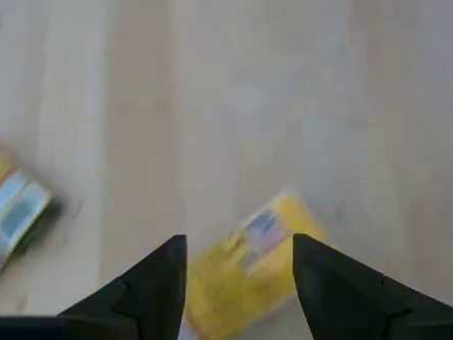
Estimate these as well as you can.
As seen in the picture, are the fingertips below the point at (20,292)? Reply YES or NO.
NO
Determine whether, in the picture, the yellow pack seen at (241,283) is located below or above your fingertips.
below
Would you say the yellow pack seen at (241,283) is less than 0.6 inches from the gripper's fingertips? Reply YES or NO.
NO
